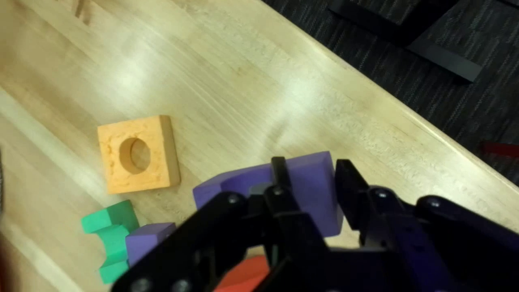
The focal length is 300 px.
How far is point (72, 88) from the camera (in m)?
0.346
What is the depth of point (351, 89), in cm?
27.9
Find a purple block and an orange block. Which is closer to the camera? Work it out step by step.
Purple block: pixel (310, 167), depth ≈ 15.3 cm
Orange block: pixel (128, 179), depth ≈ 31.3 cm
Comparison: 15.3 < 31.3
Closer to the camera: purple block
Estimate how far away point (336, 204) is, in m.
0.157
